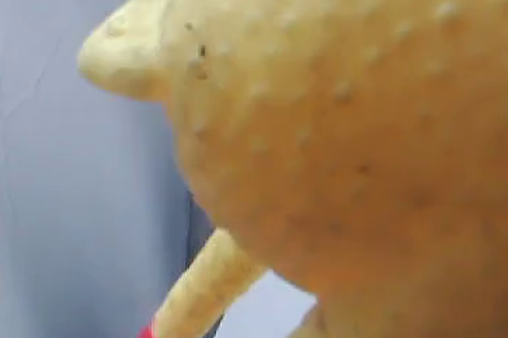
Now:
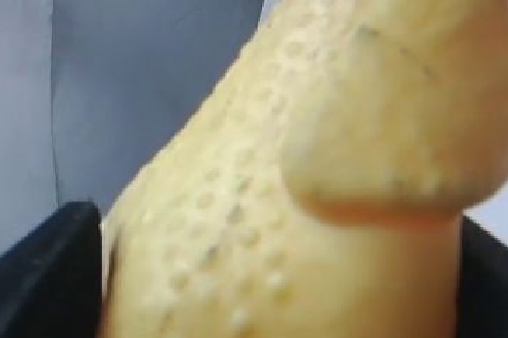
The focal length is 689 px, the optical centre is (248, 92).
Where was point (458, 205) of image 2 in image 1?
moved
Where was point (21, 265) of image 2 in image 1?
on the gripper
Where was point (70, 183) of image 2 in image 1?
out of view
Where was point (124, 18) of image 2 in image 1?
out of view
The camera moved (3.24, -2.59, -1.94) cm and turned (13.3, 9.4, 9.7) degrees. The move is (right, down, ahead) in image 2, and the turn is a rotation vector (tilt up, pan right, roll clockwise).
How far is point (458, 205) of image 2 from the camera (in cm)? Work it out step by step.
Same point in image 1: it moved, so can't triangulate
Estimated depth: about 9.6 cm
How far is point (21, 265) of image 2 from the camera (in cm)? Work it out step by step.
Same point in image 1: it moves with the camera, so can't triangulate
Estimated depth: about 9.1 cm
